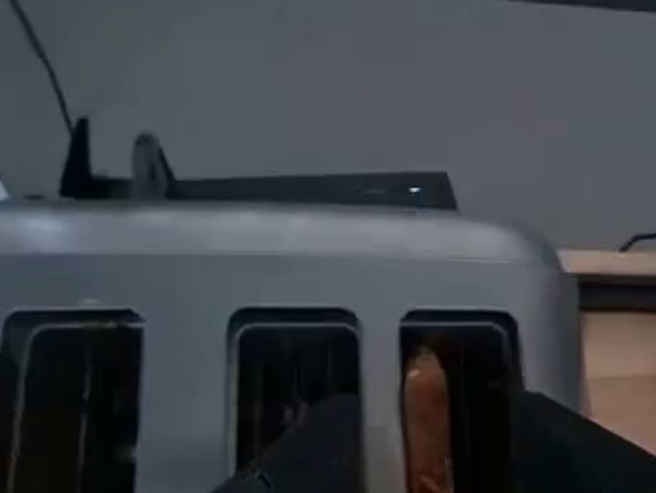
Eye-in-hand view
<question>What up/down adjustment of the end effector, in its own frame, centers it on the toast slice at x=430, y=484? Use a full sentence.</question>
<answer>The up/down move of the end effector in its own frame that lines it up with the toast slice at x=430, y=484 is 4.0 centimeters down.</answer>
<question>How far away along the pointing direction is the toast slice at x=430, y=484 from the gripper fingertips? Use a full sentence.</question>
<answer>Projected onto the approach axis, the distance from the fingertips to the toast slice at x=430, y=484 comes to 4.0 centimeters.</answer>
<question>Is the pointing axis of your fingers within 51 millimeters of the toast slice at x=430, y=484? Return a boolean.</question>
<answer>True</answer>
